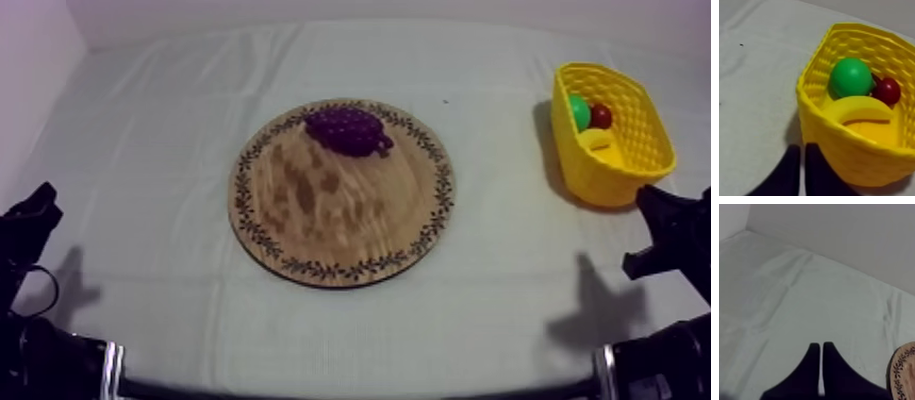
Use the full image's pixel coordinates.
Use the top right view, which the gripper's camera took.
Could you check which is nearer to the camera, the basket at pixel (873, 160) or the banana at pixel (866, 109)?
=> The basket.
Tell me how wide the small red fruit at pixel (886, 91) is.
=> 4.1 centimetres.
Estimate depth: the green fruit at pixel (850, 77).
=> 35.7 centimetres.
